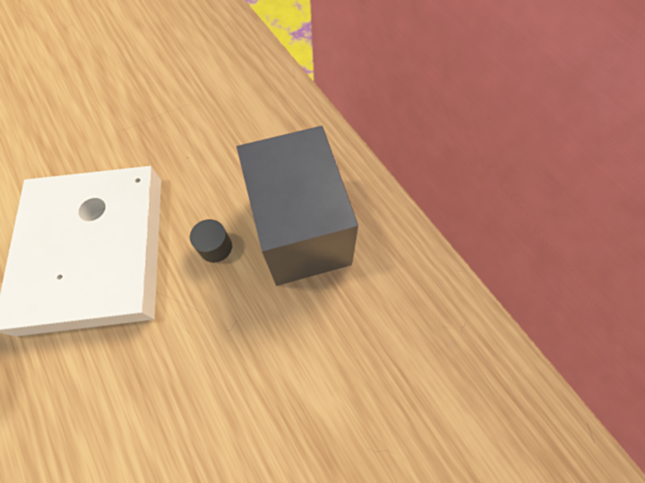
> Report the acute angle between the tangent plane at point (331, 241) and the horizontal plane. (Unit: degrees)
90°
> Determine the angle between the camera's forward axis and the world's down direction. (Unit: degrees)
24°
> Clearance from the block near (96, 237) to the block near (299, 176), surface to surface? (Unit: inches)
3.0 inches
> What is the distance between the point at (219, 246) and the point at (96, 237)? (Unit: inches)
3.5 inches
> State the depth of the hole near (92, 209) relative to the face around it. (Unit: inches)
0.7 inches
